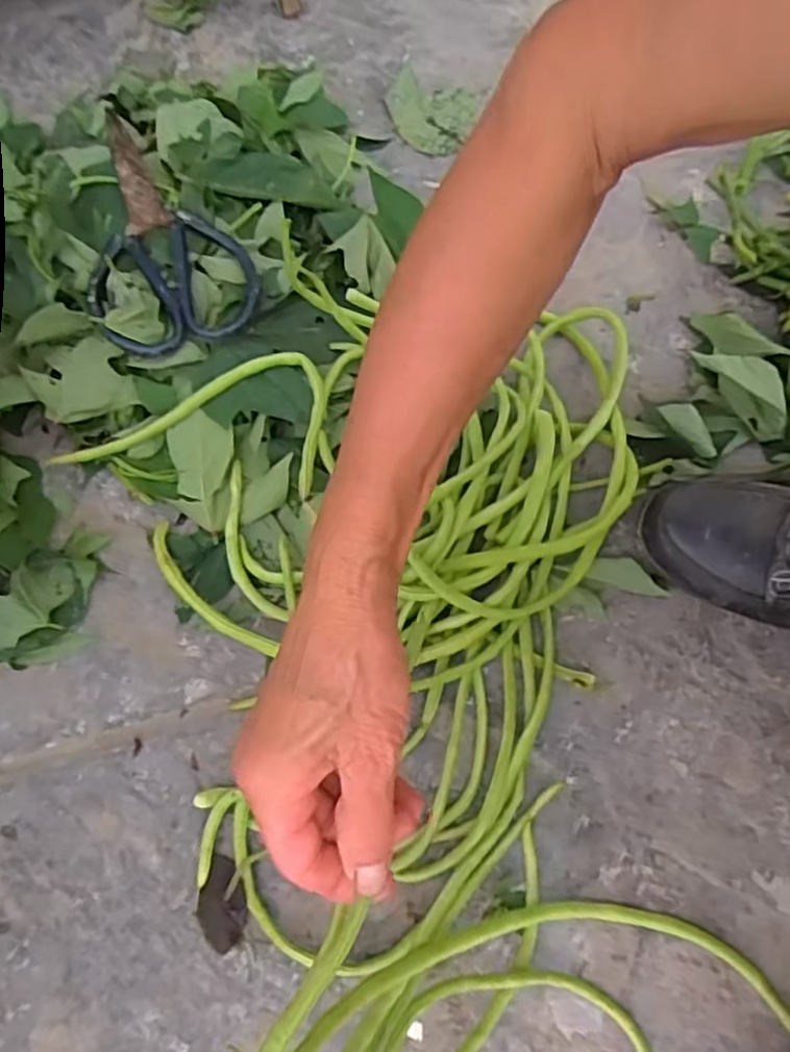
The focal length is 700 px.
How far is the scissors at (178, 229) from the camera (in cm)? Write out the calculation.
Edge pixels: (107, 134), (259, 298)
Physical size across the view ≈ 14.5 cm
Size in pixels = √((259 - 107)² + (298 - 134)²) = 224 px
Distance = focal length · physical size / size in pixels = 700 · 14.5 / 224 = 45.3 cm
